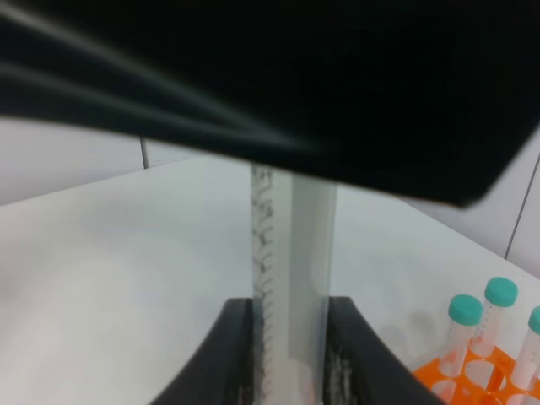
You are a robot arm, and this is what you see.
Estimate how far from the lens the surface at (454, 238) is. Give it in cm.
Approximately 60.8 centimeters

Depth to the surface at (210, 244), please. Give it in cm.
Approximately 58.0 centimeters

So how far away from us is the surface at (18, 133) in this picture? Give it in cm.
Approximately 61.1 centimeters

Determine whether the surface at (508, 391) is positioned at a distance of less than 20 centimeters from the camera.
No

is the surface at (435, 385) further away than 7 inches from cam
Yes

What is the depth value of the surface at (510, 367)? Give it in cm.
Approximately 37.8 centimeters

